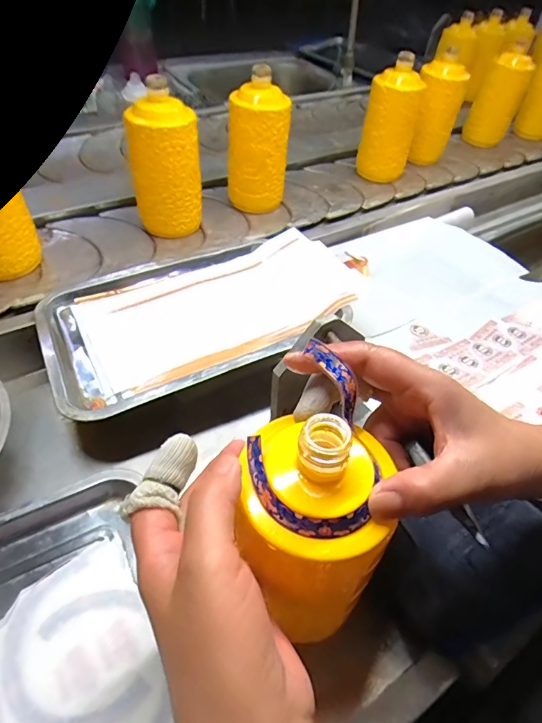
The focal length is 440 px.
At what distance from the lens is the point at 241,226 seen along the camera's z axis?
66.7cm

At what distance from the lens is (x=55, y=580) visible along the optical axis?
32.9 centimetres

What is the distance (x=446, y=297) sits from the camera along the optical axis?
2.040ft

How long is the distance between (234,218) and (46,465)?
44.8 cm

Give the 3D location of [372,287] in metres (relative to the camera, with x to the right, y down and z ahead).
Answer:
(0.146, -0.107, 0.631)

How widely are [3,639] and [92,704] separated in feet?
0.264

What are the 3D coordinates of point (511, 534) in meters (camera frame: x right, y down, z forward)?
(0.180, 0.130, 0.327)

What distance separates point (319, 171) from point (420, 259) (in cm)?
28.7

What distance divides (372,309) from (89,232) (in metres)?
0.424

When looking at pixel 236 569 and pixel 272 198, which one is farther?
pixel 272 198

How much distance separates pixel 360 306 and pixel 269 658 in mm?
524

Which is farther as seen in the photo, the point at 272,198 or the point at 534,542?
the point at 272,198

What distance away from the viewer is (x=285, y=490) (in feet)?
0.696

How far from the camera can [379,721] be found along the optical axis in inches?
10.82

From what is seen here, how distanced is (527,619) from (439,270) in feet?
1.506

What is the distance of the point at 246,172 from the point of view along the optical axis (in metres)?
0.638

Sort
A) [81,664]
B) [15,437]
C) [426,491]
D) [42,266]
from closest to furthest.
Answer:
1. [426,491]
2. [81,664]
3. [15,437]
4. [42,266]

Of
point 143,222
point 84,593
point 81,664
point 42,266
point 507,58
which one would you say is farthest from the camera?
point 507,58

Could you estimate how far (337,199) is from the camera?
745 millimetres

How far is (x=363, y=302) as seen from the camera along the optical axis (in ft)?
2.062

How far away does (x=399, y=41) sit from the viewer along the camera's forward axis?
1.336 metres

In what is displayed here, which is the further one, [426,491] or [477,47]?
[477,47]

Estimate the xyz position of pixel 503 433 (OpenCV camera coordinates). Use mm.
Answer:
(124, 38, 233)
